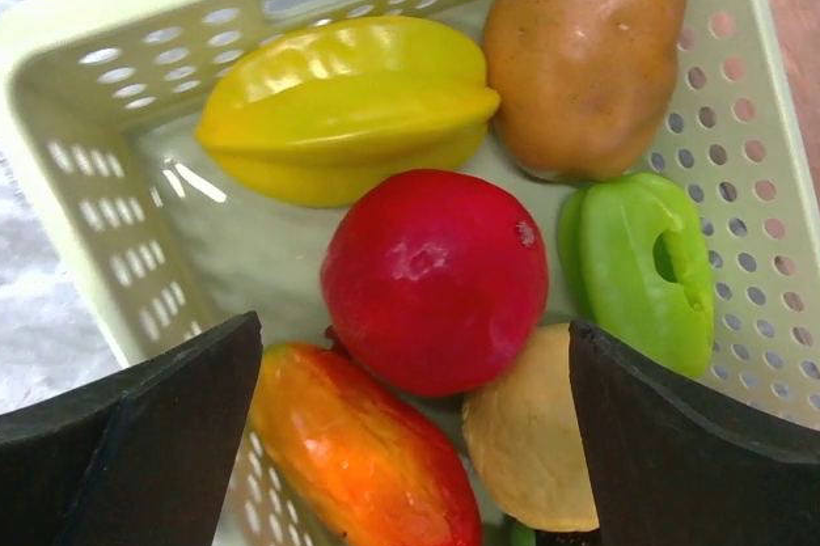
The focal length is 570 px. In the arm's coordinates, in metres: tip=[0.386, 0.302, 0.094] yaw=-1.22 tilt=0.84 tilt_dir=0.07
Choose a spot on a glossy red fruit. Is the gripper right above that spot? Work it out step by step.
Glossy red fruit: pixel (435, 273)
Where the gripper would land: (398, 320)
Offset right in the picture ≈ 0.010 m
Offset up in the picture ≈ 0.013 m
Picture right, in the arm's axes = (cos(yaw), sin(yaw)) = (cos(-1.22), sin(-1.22)) = (0.344, -0.939)
Picture up, in the arm's axes = (-sin(yaw), cos(yaw)) = (0.939, 0.344)
Move = offset right · picture right + offset up · picture up = 0.010 · (0.344, -0.939) + 0.013 · (0.939, 0.344) = (0.016, -0.005) m
Target = tip + move = (0.386, 0.302) + (0.016, -0.005) = (0.402, 0.297) m
Distance to move = √(0.016² + (-0.005)²) = 0.017 m
Lined up (within 0.02 m)? 0.017 < 0.02, so yes
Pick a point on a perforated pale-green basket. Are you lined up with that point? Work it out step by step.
Perforated pale-green basket: pixel (104, 58)
Where the gripper would land: (398, 320)
Offset right in the picture ≈ -0.072 m
Offset up in the picture ≈ 0.067 m
Picture right, in the arm's axes = (cos(yaw), sin(yaw)) = (cos(-1.22), sin(-1.22)) = (0.344, -0.939)
Picture up, in the arm's axes = (-sin(yaw), cos(yaw)) = (0.939, 0.344)
Move = offset right · picture right + offset up · picture up = -0.072 · (0.344, -0.939) + 0.067 · (0.939, 0.344) = (0.038, 0.091) m
Target = tip + move = (0.386, 0.302) + (0.038, 0.091) = (0.424, 0.393) m
Distance to move = √(0.038² + 0.091²) = 0.099 m
Lined up (within 0.02 m)? 0.099 ≥ 0.02, so no
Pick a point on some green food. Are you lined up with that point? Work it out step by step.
Green food: pixel (632, 248)
Where the gripper would land: (398, 320)
Offset right in the picture ≈ 0.096 m
Offset up in the picture ≈ 0.017 m
Picture right, in the arm's axes = (cos(yaw), sin(yaw)) = (cos(-1.22), sin(-1.22)) = (0.344, -0.939)
Picture up, in the arm's axes = (-sin(yaw), cos(yaw)) = (0.939, 0.344)
Move = offset right · picture right + offset up · picture up = 0.096 · (0.344, -0.939) + 0.017 · (0.939, 0.344) = (0.049, -0.084) m
Target = tip + move = (0.386, 0.302) + (0.049, -0.084) = (0.435, 0.218) m
Distance to move = √(0.049² + (-0.084)²) = 0.097 m
Lined up (within 0.02 m)? 0.097 ≥ 0.02, so no
